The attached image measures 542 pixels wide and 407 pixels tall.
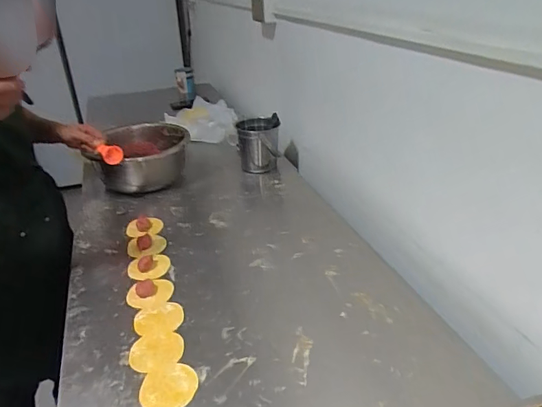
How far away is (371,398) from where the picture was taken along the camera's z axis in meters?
0.596

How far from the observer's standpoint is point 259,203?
107.4cm

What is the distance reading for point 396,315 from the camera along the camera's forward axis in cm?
72.9

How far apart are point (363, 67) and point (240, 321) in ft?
1.932

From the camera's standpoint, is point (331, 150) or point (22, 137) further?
point (331, 150)

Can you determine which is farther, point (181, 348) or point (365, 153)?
point (365, 153)

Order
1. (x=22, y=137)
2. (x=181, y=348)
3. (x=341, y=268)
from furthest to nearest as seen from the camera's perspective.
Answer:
(x=22, y=137)
(x=341, y=268)
(x=181, y=348)

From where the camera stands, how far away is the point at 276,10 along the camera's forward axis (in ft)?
3.593

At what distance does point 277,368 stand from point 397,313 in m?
0.230

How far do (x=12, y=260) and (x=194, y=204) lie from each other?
0.410 m

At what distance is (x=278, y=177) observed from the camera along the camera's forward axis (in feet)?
3.909

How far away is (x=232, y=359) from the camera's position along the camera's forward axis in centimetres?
66.3

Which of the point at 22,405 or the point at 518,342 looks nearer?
the point at 518,342

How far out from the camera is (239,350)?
2.221ft

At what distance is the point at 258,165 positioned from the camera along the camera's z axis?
1.209m

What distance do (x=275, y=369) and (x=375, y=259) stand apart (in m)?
0.322

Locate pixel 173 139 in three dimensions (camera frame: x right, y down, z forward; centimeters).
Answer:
(-28.6, -18.8, 127.7)

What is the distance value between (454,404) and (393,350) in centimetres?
11.8

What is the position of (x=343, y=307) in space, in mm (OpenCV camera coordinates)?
(125, 179, 750)

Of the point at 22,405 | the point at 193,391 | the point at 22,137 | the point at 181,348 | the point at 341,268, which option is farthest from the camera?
the point at 22,405

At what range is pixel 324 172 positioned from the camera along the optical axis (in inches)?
47.34

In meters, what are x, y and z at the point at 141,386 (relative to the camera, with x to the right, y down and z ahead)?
(-0.187, 0.264, 0.631)

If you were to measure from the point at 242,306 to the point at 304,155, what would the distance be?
0.562 metres
